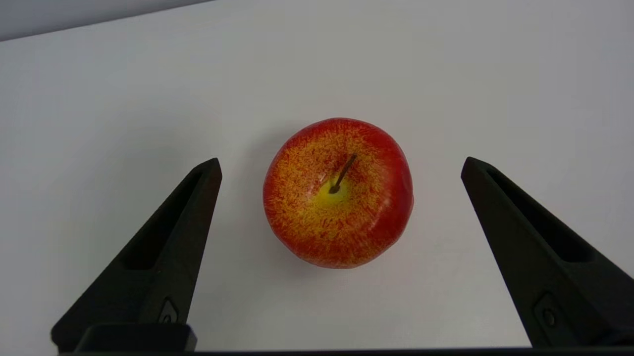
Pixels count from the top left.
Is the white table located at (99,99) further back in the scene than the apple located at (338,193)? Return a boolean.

true

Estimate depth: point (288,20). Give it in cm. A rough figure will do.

The z-distance from the camera to point (288,20) is 26cm.

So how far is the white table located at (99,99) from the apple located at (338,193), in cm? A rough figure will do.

The vector from the white table located at (99,99) to the apple located at (338,193) has a length of 21cm.

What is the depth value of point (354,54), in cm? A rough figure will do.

Point (354,54) appears at a camera distance of 25cm.

